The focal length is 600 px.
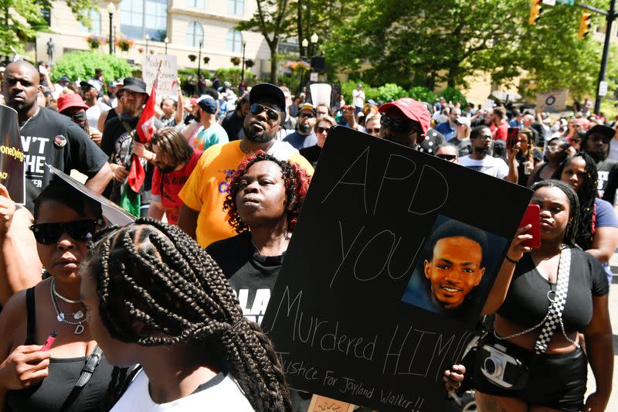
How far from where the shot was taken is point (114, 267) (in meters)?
1.53

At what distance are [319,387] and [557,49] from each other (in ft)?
115

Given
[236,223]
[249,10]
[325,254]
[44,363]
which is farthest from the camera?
[249,10]

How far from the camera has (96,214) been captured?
239cm

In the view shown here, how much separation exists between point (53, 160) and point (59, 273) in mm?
2189

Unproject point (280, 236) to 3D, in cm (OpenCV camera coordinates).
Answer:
(-14, 15, 298)

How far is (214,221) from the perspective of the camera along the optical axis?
11.8 ft

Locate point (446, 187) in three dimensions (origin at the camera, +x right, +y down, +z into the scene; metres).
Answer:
(0.56, -0.08, 2.41)

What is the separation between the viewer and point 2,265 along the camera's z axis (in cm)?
258

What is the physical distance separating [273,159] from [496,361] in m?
1.62

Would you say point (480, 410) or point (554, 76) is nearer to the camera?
point (480, 410)

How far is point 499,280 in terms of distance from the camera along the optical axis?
2.89m

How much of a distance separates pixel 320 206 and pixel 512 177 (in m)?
4.52

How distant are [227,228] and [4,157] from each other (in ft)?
4.08

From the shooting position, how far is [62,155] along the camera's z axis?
429 centimetres

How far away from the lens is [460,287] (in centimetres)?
248

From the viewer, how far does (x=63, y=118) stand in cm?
434

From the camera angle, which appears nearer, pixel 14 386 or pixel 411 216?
pixel 14 386

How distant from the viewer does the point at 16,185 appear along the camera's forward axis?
10.2ft

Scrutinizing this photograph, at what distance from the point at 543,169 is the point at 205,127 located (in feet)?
13.3

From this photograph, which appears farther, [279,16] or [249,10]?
[249,10]

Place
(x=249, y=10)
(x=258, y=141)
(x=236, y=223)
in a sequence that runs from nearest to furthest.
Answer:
(x=236, y=223), (x=258, y=141), (x=249, y=10)

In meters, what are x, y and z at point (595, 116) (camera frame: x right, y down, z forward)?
(8.65, -2.70, 17.95)
